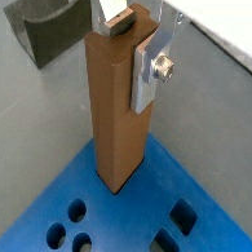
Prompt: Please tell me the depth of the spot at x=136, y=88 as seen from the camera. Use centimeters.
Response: 13.1cm

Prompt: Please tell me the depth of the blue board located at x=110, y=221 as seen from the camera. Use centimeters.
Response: 20.3cm

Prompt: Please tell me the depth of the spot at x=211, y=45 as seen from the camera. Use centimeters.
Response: 39.5cm

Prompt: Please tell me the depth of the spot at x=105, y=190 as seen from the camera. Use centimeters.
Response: 21.6cm

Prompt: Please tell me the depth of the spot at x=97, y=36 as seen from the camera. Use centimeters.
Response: 12.5cm

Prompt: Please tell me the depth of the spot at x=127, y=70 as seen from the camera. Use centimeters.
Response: 12.3cm

